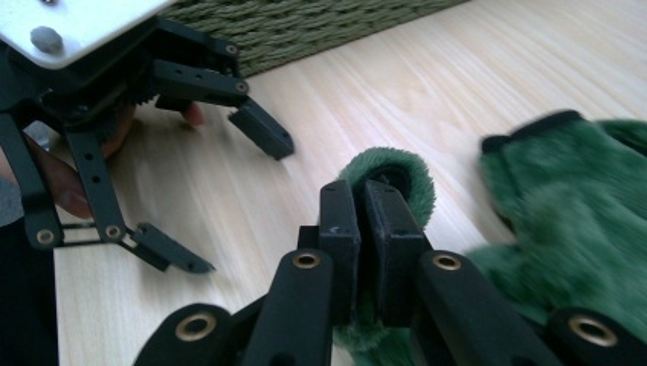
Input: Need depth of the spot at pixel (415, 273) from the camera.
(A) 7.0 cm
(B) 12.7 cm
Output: (A) 7.0 cm
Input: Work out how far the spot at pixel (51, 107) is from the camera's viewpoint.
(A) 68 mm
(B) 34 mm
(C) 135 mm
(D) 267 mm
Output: (C) 135 mm
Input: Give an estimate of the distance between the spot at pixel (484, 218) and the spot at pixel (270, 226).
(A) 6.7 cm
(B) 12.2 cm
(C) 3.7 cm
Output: (B) 12.2 cm
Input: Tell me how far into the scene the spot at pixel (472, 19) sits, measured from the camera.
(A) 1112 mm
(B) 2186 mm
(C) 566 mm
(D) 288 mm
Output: (D) 288 mm
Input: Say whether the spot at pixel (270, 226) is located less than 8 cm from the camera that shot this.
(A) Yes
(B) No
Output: (B) No
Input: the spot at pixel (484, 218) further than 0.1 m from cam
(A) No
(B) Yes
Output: (B) Yes
